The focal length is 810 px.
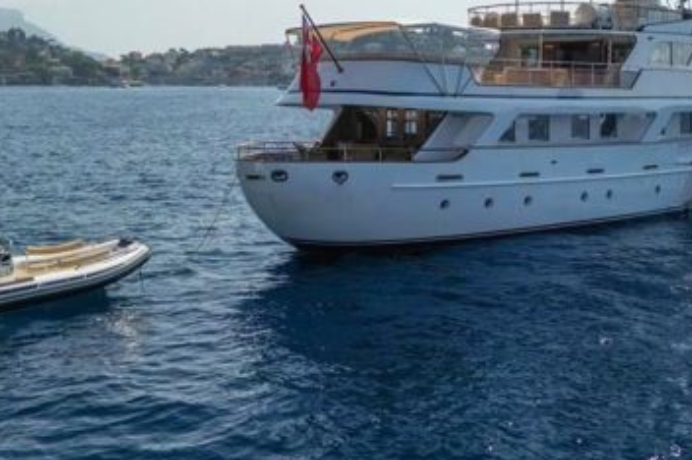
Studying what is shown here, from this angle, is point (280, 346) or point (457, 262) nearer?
point (280, 346)

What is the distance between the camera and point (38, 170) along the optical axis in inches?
2052

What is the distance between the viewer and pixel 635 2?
3620cm

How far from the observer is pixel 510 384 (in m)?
18.0

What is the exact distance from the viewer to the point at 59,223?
3501 cm

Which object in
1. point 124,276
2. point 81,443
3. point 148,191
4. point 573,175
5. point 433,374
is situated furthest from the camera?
point 148,191

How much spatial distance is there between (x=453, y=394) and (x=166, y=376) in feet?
20.6

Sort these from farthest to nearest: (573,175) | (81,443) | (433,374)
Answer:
(573,175), (433,374), (81,443)

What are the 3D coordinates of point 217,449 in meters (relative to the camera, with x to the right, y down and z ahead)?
(-2.29, 3.86, 14.93)

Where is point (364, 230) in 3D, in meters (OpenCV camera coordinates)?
(0.63, -0.01, 27.82)

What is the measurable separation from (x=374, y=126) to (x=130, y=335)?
42.7 ft

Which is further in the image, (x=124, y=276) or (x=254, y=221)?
(x=254, y=221)

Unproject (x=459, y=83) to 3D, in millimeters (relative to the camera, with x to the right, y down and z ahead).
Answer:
(4001, -5206, 28468)

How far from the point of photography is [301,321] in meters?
22.2

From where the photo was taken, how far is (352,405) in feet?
55.2

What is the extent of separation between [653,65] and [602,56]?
2.20m

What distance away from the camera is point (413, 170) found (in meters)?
27.5

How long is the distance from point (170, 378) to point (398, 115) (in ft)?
49.5

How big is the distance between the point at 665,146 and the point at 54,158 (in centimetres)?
4267

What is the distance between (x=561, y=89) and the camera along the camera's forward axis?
3078 cm

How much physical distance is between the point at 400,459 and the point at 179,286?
507 inches

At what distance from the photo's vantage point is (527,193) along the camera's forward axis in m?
30.4

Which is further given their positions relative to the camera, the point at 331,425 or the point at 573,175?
the point at 573,175
